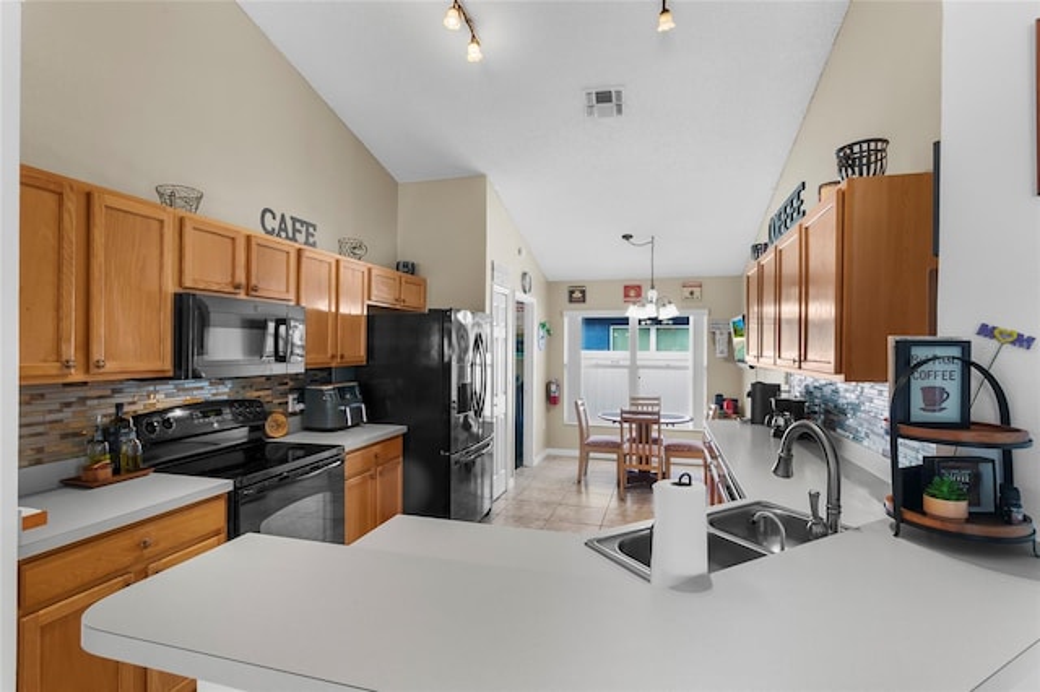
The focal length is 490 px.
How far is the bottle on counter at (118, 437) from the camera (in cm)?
225.4
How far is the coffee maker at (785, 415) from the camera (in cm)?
347.5
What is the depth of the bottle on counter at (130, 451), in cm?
226.2
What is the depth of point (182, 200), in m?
2.475
